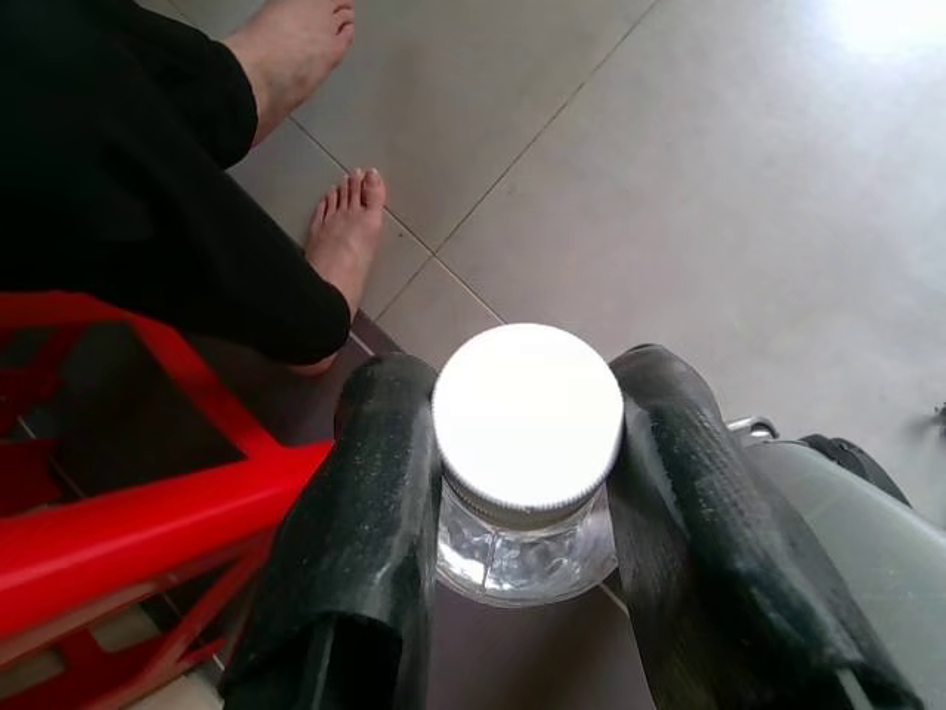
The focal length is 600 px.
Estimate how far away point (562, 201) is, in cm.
63.4
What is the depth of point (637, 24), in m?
0.616
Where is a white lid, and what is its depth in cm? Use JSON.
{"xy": [526, 400], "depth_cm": 8.2}
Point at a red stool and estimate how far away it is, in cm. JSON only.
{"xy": [80, 561], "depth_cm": 35.6}
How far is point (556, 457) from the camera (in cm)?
7.9
